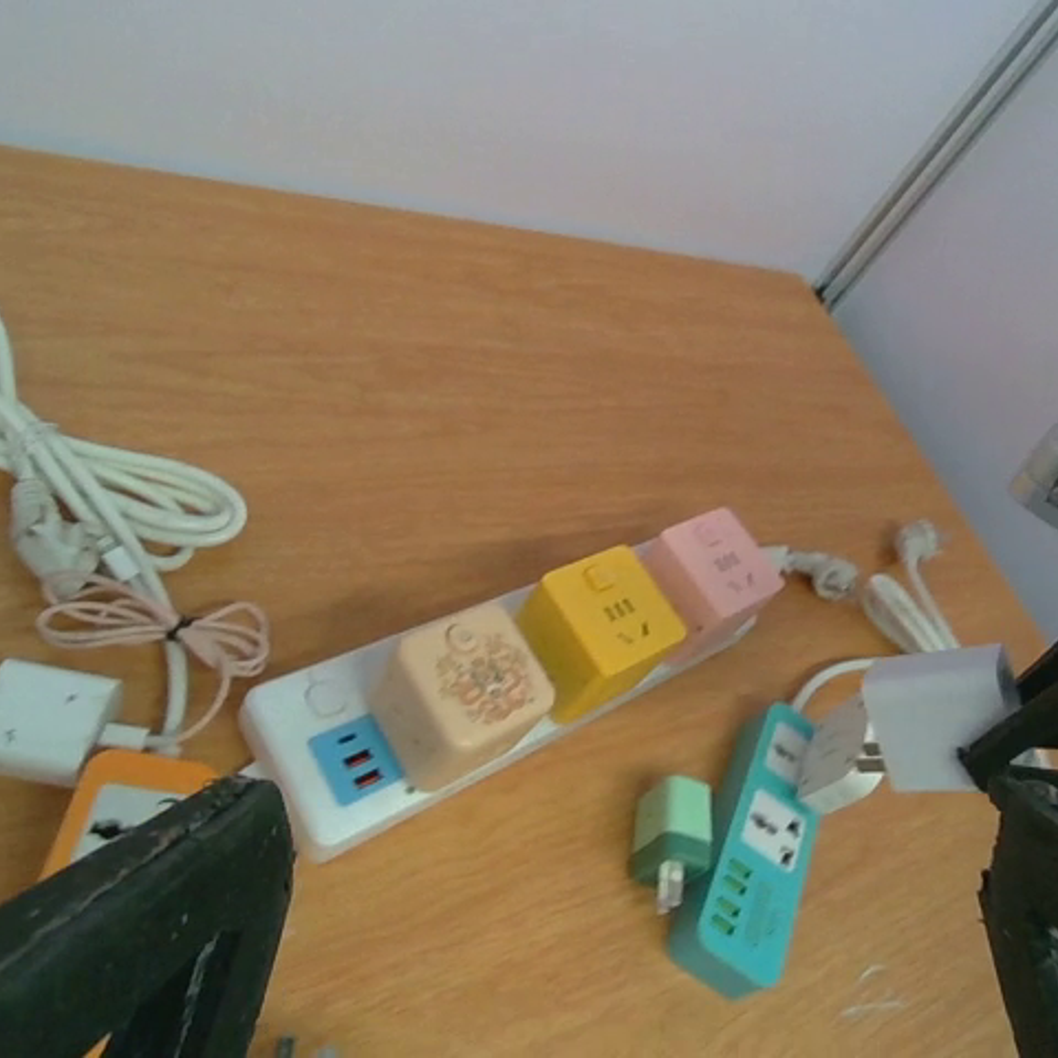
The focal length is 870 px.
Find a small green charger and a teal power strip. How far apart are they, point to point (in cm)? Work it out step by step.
Small green charger: at (671, 849), depth ≈ 41.2 cm
Teal power strip: at (730, 937), depth ≈ 41.0 cm
Offset in the image plane ≈ 5.1 cm
Depth offset = 41.2 − 41.0 = 0.2 cm
Total distance = √(offset in the image plane² + depth offset²) = √(5.1² + 0.2²) = 5.1 cm
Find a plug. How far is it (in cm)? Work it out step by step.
Location: (40, 717)
Edges: (32, 778), (54, 668)
Size in pixels = √((54 − 32)² + (778 − 668)²) = 112 px
Real size ≈ 4.2 cm
Depth = focal length × real size / size in pixels = 870 × 4.2 / 112 = 32.6 cm
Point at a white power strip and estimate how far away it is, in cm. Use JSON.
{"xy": [294, 710], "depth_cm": 37.7}
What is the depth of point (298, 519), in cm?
46.9
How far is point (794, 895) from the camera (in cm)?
44.0
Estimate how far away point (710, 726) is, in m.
0.519
